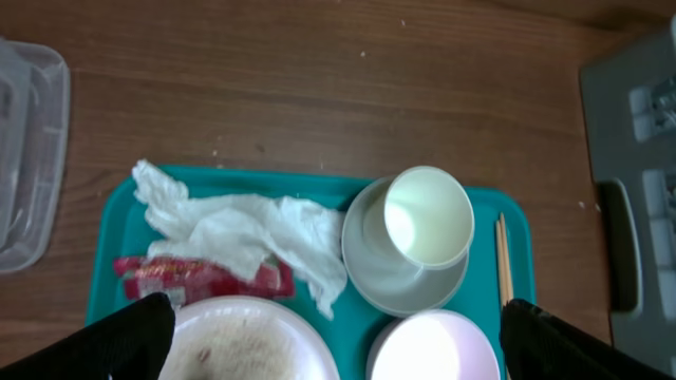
Which border of the image, right or left, is nearer to the white plate at (230, 326)?
[1] right
[2] left

2

Between saying the white tissue at (228, 228) is on the photo's right and saying it is on the photo's left, which is the mistake, the first or the second?
[1] the first
[2] the second

1

Dragging the mouse pointer from the white tissue at (228, 228) to the white cup at (418, 220) in this image, which way would it move, left or right?
[1] left
[2] right

2

